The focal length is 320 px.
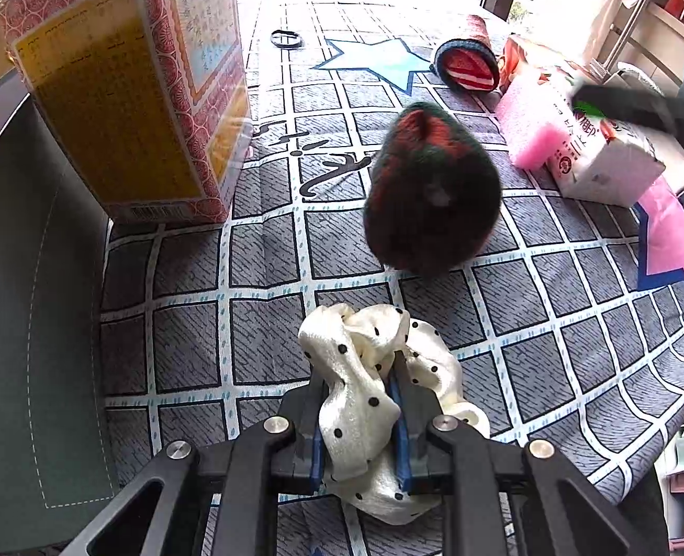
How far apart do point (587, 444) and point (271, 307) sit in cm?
16.9

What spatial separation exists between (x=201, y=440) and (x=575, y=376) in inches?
6.92

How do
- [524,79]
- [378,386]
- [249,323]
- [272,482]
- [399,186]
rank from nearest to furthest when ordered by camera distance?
[272,482] → [378,386] → [399,186] → [249,323] → [524,79]

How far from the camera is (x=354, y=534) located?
0.093 m

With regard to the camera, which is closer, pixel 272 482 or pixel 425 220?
pixel 272 482

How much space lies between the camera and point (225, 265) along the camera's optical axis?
14.3cm

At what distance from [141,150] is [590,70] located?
13.55 inches

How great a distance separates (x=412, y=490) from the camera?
6.5 cm

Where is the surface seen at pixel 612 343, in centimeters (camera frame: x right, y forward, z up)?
(15.4, 13.4, -3.7)

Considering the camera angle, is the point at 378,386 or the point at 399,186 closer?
the point at 378,386

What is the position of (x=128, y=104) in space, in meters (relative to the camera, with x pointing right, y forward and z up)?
(-0.079, 0.086, 0.064)

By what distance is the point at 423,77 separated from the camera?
0.781 ft

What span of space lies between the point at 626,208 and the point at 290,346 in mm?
285

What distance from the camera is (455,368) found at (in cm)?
10.7

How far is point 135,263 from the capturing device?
142 millimetres

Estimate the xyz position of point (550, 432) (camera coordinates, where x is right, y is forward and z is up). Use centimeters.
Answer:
(9.5, 11.3, -7.1)

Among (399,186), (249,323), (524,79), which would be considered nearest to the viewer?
(399,186)

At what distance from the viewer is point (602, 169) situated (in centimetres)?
15.2

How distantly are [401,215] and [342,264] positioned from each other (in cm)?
4.4

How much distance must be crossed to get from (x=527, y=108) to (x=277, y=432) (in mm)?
230

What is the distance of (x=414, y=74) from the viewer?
0.239 metres

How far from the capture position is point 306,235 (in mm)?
153
